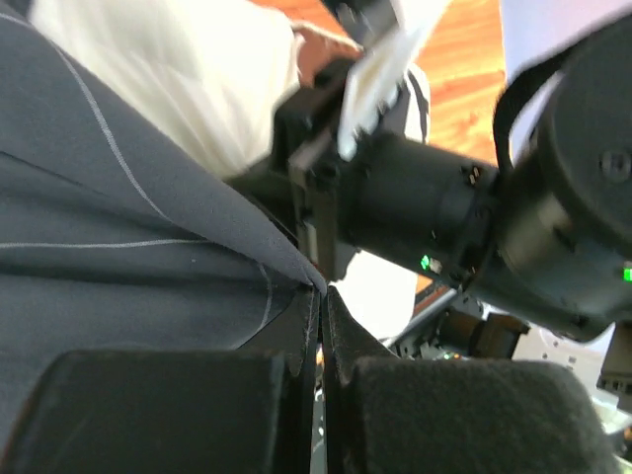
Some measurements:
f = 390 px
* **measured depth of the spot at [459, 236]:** 6in
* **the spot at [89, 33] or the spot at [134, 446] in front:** the spot at [134, 446]
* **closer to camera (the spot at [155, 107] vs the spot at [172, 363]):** the spot at [172, 363]
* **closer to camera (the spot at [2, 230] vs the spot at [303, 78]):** the spot at [2, 230]
